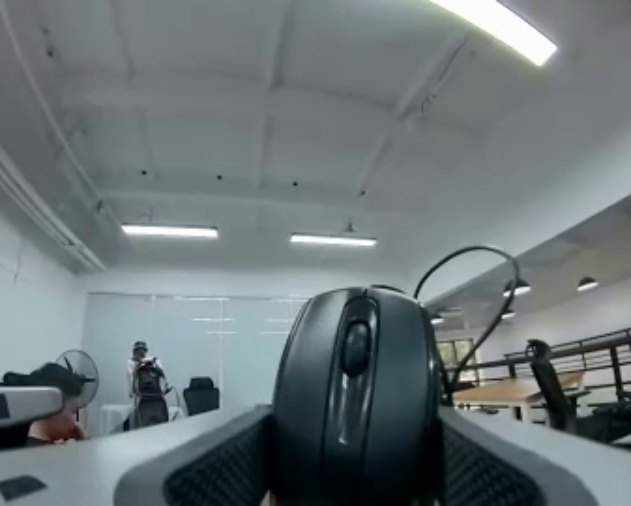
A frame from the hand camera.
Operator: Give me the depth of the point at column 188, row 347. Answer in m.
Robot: 3.940 meters
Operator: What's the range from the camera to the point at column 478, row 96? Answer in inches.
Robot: 102.8 inches
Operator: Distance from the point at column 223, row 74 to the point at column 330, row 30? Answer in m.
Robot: 1.091 meters
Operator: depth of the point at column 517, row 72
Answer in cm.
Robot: 222.9 centimeters
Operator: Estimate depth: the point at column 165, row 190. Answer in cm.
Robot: 371.4 centimeters
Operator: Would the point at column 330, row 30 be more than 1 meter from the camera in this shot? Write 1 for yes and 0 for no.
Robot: 1
